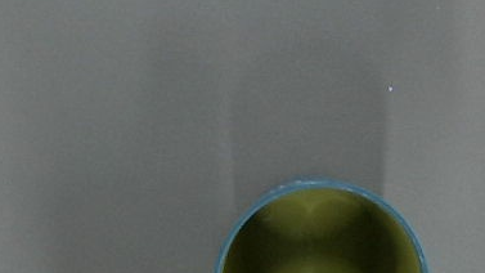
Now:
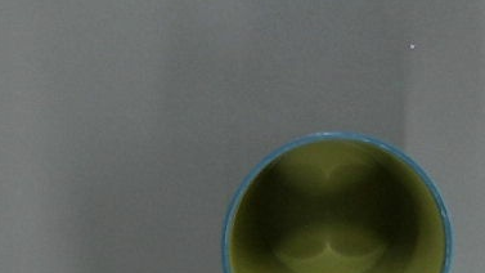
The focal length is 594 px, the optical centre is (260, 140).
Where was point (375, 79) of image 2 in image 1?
[354, 119]
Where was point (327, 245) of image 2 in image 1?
out of view
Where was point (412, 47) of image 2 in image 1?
[390, 89]
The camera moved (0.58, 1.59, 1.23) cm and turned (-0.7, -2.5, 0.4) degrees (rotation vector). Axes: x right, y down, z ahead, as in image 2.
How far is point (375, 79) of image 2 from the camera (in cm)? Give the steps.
In image 1: (354, 119)
Lens distortion: small
Corrected for the turn = (354, 119) rotated by (0.7, 2.5, -0.4) degrees = (381, 111)
Disparity in y = 111 - 79 = 32 px
Pixels from centre = 111 - 140 = -29 px
Depth = (focal length · move down - pixels from centre · move ahead) / disparity = (594 · 1.59 - (-29) · 1.23) / 32 = (944.46 - (-35.67)) / 32 = 980.13 / 32 = 30.6 cm
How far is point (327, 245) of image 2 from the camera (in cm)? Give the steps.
In image 1: out of view, so can't triangulate
Depth by eye ≈ 31.5 cm
